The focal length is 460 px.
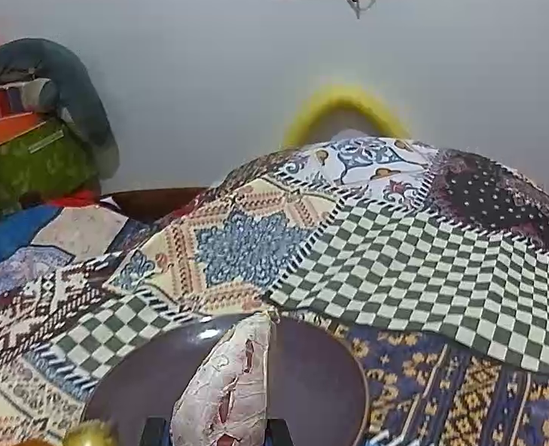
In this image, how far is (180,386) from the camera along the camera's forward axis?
31.6 centimetres

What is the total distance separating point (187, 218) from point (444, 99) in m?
1.06

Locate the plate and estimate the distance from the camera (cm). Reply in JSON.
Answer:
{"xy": [312, 395], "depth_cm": 28.9}

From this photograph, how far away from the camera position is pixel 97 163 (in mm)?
1808

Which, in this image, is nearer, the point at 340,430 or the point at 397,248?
the point at 340,430

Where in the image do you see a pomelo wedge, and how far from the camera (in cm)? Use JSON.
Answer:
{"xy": [227, 427], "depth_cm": 9.9}

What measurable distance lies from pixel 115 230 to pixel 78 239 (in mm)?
86

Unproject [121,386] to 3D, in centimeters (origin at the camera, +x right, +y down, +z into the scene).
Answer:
(-11.2, 11.8, 31.4)

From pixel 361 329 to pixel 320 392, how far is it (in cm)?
9.6

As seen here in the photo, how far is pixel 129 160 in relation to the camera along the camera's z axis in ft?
5.76

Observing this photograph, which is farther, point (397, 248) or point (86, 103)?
point (86, 103)

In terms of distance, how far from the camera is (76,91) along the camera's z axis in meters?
1.55

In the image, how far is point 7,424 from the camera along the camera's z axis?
11.04 inches

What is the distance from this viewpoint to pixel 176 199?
39.40 inches

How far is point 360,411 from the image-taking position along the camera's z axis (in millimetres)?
258

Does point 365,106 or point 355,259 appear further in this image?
point 365,106

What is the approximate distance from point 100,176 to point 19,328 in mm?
1550

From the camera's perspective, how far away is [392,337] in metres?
0.35

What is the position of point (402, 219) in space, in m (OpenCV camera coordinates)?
(0.142, -0.008, 0.507)
